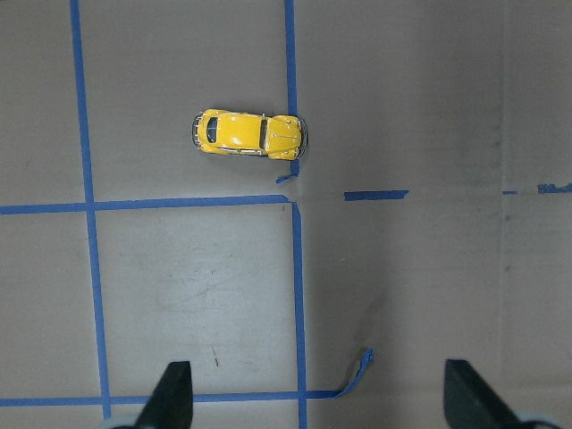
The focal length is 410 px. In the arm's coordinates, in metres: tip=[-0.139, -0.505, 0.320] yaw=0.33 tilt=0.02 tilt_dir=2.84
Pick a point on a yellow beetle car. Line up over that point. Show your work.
Yellow beetle car: pixel (221, 131)
Going straight down, the gripper lands at: (303, 238)
Error right in the image ~ -0.087 m
Error up in the image ~ 0.121 m
Image right, in the arm's axes = (cos(yaw), sin(yaw)) = (cos(0.33), sin(0.33)) = (0.946, 0.324)
Image up, in the arm's axes = (-sin(yaw), cos(yaw)) = (-0.324, 0.946)
Move = error right * image right + error up * image up = -0.087 * (0.946, 0.324) + 0.121 * (-0.324, 0.946) = (-0.122, 0.086) m
Goal = tip + move = (-0.139, -0.505) + (-0.122, 0.086) = (-0.261, -0.419) m
Distance to move = sqrt((-0.122)**2 + 0.086**2) = 0.149 m
Lined up before moving (within 0.02 m)? 0.149 >= 0.02, so no
